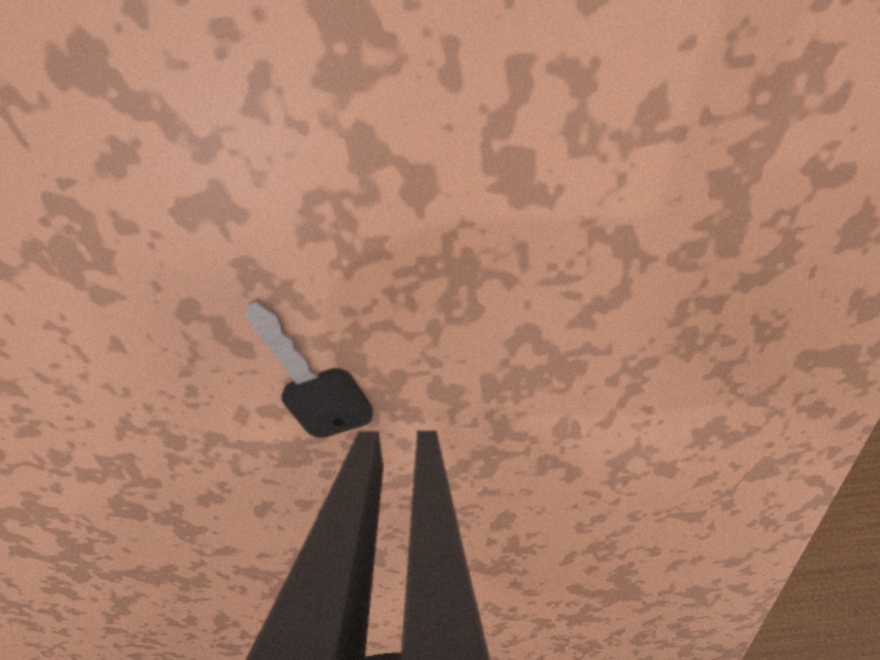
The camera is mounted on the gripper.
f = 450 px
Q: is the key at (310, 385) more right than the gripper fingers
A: no
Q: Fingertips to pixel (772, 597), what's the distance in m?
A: 0.253 meters
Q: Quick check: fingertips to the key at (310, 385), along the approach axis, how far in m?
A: 0.026 meters
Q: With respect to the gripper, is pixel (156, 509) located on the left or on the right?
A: left
